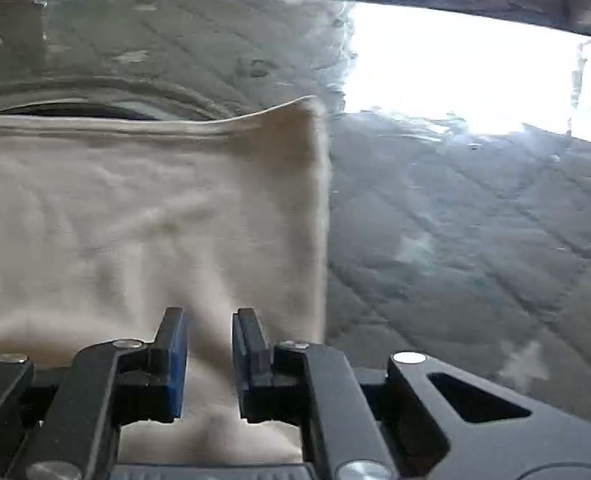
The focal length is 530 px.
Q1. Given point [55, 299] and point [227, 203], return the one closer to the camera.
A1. point [55, 299]

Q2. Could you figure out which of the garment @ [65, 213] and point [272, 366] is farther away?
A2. garment @ [65, 213]

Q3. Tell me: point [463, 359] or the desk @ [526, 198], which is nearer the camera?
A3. point [463, 359]

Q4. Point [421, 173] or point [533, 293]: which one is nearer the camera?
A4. point [533, 293]

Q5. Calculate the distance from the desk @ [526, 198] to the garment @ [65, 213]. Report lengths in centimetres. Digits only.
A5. 23.2

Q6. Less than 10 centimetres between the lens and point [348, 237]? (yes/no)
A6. no

